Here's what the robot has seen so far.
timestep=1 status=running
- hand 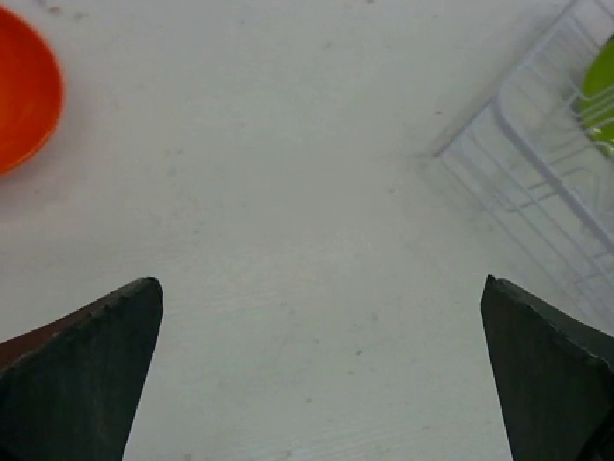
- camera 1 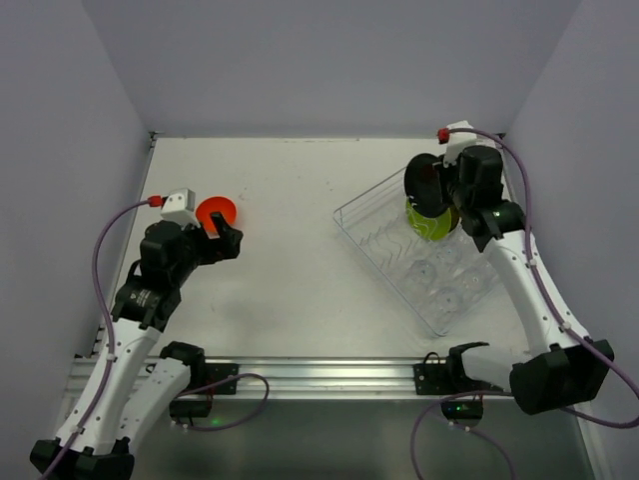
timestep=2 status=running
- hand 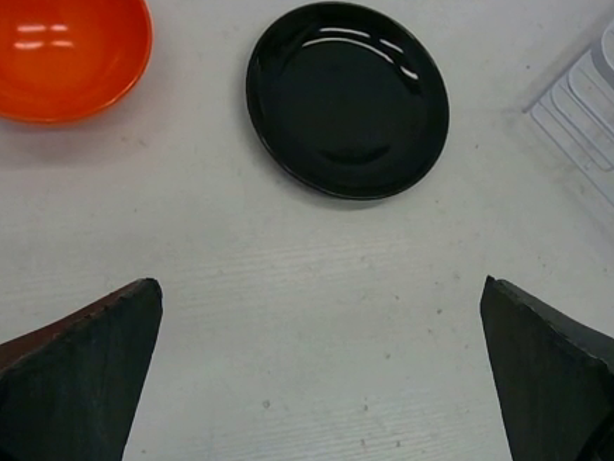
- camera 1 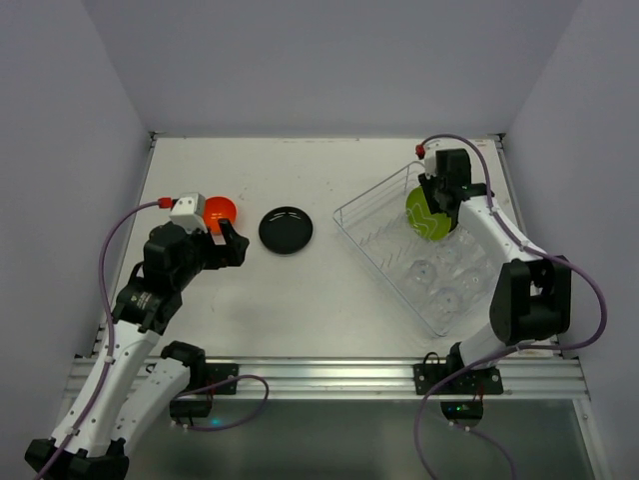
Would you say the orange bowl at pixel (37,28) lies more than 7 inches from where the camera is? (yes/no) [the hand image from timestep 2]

yes

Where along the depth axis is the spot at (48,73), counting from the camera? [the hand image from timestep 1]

around 12.8 inches

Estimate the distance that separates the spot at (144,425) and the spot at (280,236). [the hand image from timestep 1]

around 6.0 inches

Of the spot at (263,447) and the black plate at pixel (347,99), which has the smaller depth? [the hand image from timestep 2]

the spot at (263,447)

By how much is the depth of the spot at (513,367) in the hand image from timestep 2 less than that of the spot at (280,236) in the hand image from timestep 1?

11.2 inches

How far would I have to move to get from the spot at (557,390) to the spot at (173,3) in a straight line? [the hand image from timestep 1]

around 16.2 inches

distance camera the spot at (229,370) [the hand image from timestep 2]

around 13.5 inches

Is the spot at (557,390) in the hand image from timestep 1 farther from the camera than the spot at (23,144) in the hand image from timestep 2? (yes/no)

no

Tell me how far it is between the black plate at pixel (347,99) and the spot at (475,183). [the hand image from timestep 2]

around 4.7 inches

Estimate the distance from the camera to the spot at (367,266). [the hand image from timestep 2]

around 14.9 inches

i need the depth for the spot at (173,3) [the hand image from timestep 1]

around 16.6 inches

